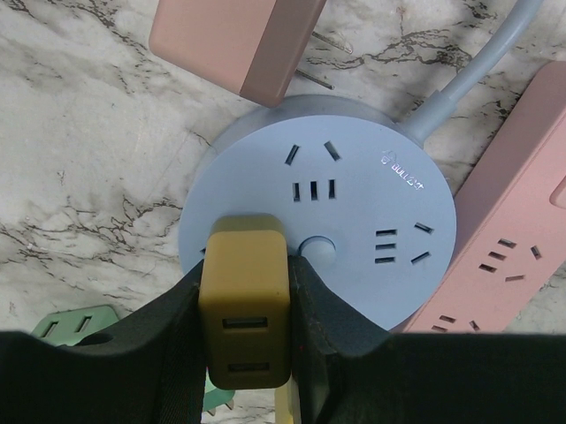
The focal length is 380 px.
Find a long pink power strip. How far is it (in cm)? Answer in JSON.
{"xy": [546, 230], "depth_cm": 14.4}
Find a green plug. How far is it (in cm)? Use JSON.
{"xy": [73, 325], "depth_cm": 18.6}
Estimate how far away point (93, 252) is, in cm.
18.1
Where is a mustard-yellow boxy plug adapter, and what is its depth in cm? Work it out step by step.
Position in the image: (244, 265)
Edge pixels: (244, 216), (244, 389)
Size in the image = 389 - 216 = 173 px
True size: about 5.6 cm
Depth = focal length * true size / size in the image = 380 * 5.6 / 173 = 12.3 cm
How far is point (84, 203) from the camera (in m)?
0.169
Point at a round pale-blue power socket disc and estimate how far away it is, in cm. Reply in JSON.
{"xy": [352, 203], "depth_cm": 13.7}
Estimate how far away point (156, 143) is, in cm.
15.6
